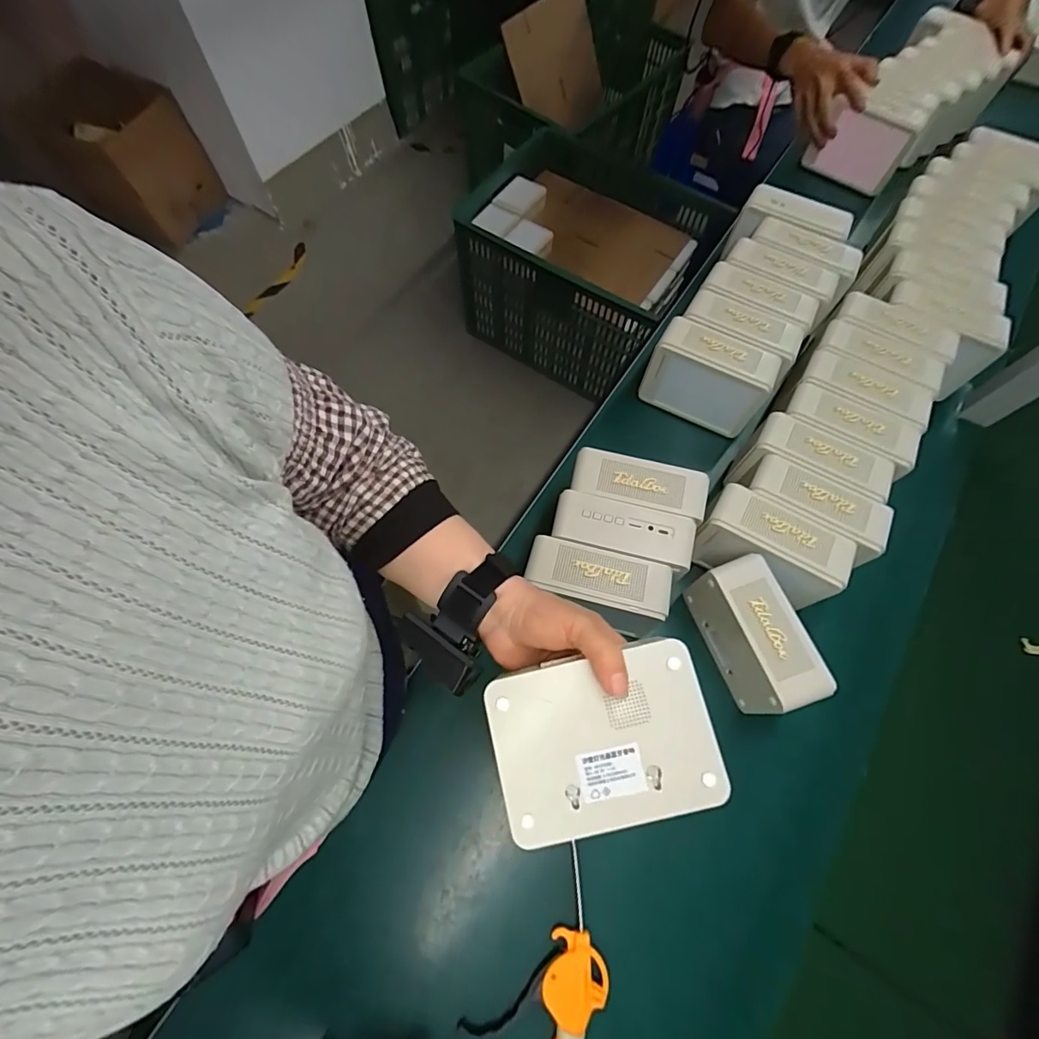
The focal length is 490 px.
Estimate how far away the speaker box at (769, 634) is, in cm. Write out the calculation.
Opposite edges: (722, 565), (794, 710)
True size: about 16.0 cm
Apparent size = sqrt((794 - 722)^2 + (710 - 565)^2) = 162 px
Distance = focal length * true size / apparent size = 490 * 16.0 / 162 = 48.4 cm
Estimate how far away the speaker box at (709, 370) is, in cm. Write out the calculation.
Opposite edges: (652, 353), (768, 402)
True size: about 15.6 cm
Apparent size = sqrt((768 - 652)^2 + (402 - 353)^2) = 126 px
Distance = focal length * true size / apparent size = 490 * 15.6 / 126 = 60.7 cm
